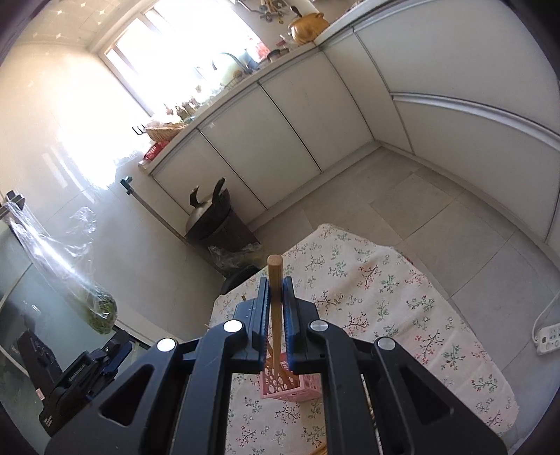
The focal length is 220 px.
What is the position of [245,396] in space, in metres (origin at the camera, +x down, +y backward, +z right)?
(0.363, -0.369, -0.069)

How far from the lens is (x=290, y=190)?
1291mm

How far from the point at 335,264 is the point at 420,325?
24.7 centimetres

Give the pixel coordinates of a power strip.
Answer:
[548, 338]

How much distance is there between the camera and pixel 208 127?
1012mm

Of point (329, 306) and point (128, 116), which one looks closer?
point (329, 306)

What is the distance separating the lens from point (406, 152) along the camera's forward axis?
3.015 feet

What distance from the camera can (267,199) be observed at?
4.252ft

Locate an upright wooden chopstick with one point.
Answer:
(275,305)

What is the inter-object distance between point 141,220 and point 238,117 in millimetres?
711

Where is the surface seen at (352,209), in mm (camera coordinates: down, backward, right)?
(-109, -1001, 372)

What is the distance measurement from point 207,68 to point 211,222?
1.262 m

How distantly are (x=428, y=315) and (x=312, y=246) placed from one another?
0.354 m

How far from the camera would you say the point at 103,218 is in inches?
25.34

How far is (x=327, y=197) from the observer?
3.918 ft

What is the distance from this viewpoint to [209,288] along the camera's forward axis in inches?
41.09

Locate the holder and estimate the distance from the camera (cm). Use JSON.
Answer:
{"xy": [280, 383], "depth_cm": 27.7}

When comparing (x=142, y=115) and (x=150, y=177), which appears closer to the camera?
(x=150, y=177)

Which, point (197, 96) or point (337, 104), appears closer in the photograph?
point (337, 104)

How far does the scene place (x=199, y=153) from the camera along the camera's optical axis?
3.551 ft
